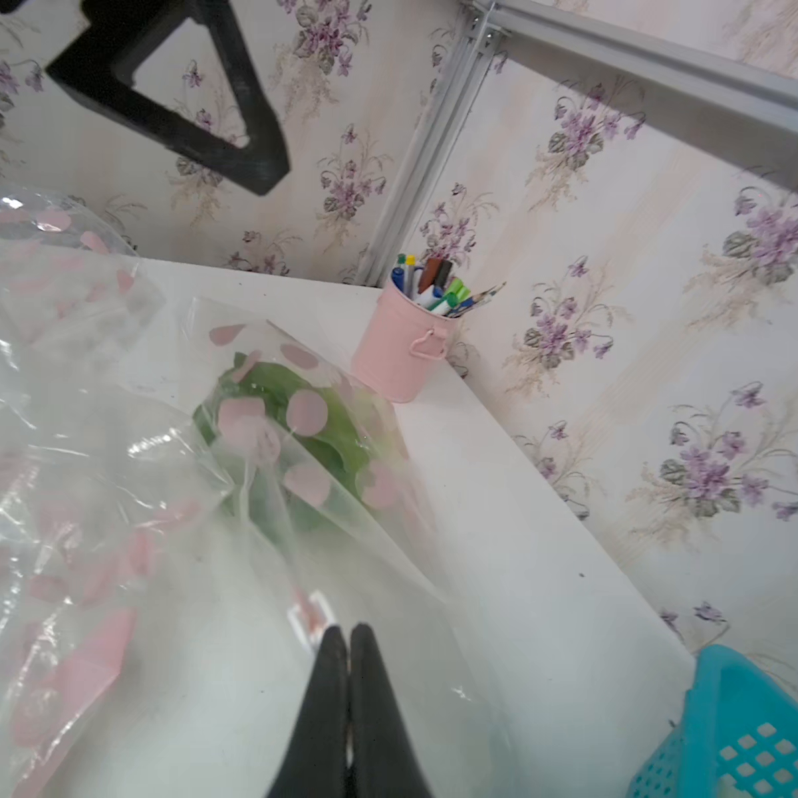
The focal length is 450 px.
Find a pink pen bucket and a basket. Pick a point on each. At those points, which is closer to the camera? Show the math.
Pink pen bucket: at (403, 347), depth ≈ 49.5 cm
Basket: at (749, 735), depth ≈ 28.5 cm
Comparison: 28.5 < 49.5
Closer: basket
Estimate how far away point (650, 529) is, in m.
0.49
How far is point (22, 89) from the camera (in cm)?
45.4
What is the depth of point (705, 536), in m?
0.45
